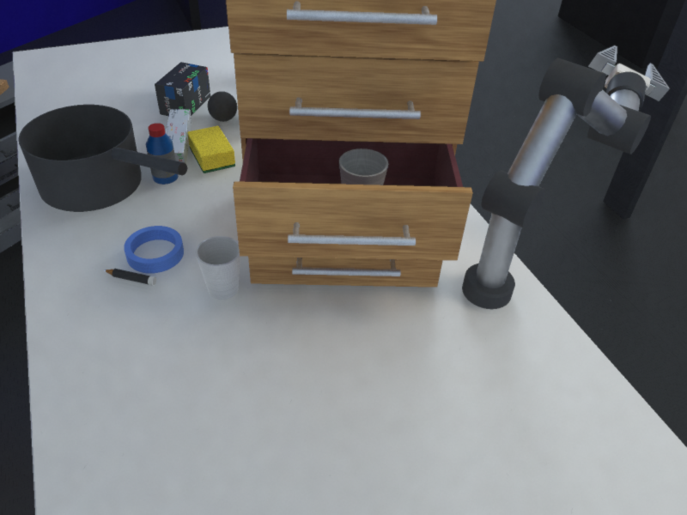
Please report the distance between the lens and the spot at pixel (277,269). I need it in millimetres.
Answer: 1004 mm
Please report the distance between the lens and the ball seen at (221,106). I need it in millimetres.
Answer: 1368 mm
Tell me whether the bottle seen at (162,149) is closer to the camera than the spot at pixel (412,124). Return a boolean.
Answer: false
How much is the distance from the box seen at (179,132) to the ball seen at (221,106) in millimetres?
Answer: 121 mm
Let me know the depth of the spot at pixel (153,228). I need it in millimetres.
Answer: 1095 mm
